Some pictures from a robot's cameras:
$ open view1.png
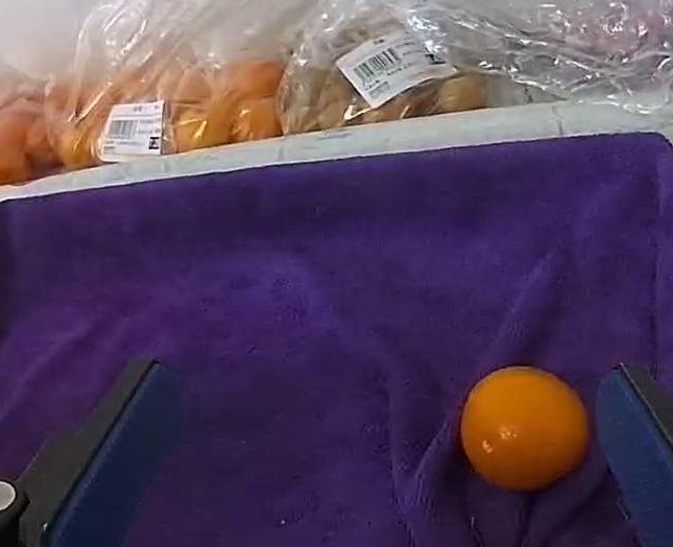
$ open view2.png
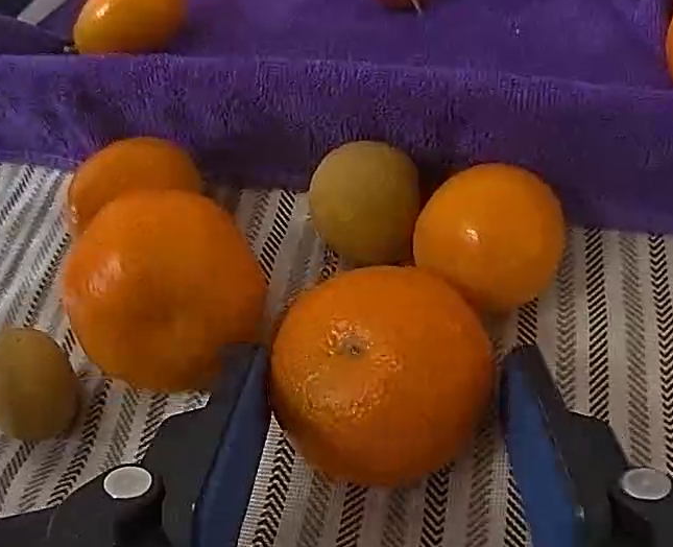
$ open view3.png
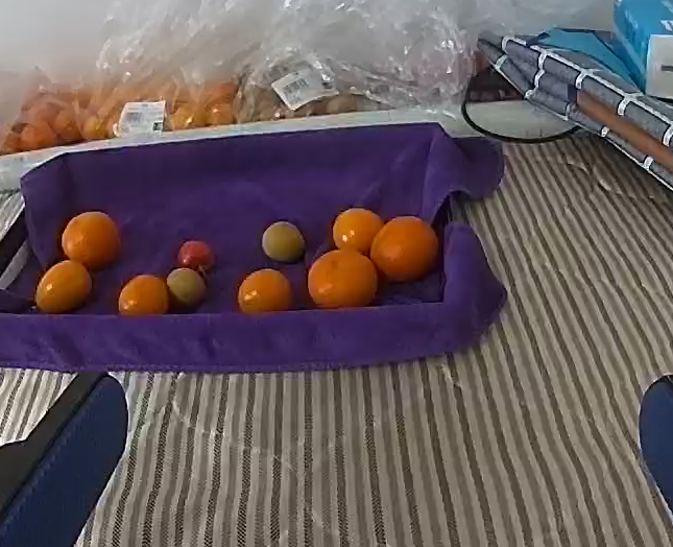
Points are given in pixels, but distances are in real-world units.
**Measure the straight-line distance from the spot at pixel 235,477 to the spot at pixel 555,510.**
Straight line: 15.5 cm.

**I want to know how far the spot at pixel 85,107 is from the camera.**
61.9 cm.

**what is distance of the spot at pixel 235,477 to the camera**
Its depth is about 31.3 cm.

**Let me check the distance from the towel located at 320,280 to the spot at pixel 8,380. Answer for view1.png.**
That's roughly 14.9 cm.

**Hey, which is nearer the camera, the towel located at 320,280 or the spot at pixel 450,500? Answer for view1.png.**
the spot at pixel 450,500

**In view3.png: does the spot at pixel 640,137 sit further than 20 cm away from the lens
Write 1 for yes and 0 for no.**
1

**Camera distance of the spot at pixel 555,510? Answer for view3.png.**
The camera is 27.1 cm from the spot at pixel 555,510.

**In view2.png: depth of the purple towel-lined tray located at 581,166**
Close to 13.2 cm.

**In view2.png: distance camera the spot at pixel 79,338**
That's 12.3 cm.

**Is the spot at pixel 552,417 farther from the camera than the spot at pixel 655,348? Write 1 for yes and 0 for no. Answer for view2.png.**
0

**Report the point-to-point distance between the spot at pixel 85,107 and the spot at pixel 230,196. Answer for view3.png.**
Estimated: 24.5 cm.

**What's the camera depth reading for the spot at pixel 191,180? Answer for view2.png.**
15.5 cm from the camera.

